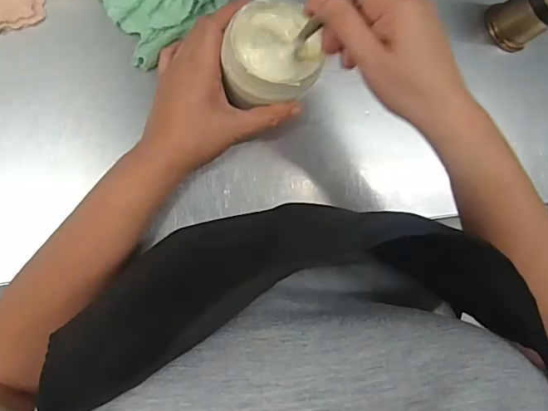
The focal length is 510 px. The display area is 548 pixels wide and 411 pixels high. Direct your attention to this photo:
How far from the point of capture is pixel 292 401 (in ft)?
0.551

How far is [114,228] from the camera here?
331 mm

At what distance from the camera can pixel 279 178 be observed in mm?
423

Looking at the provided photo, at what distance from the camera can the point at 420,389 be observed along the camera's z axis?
0.171 meters

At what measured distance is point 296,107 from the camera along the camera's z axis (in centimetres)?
37.9
